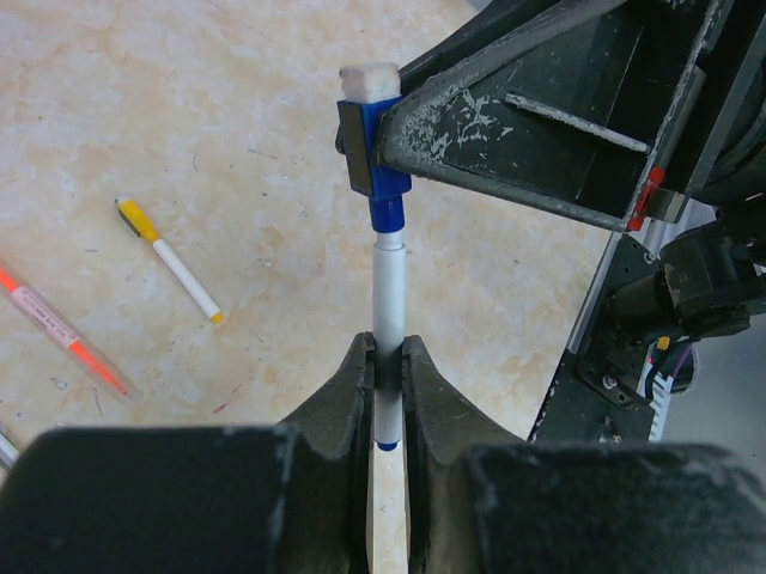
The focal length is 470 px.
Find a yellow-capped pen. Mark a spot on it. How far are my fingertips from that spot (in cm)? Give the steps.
Where the fingertips would meet: at (392, 348), depth ≈ 14.9 cm
Yellow-capped pen: at (128, 208), depth ≈ 32.7 cm
Ahead = object depth - fingertip depth = 32.7 - 14.9 = 17.8 cm
Right of the fingertips ≈ -18.5 cm
Down from the fingertips ≈ -7.5 cm
Total distance = √(ahead² + right² + down²) = √(17.8² + (-18.5)² + (-7.5)²) = 26.7 cm
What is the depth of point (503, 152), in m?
0.12
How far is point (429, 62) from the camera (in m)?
0.12
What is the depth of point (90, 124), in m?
0.35
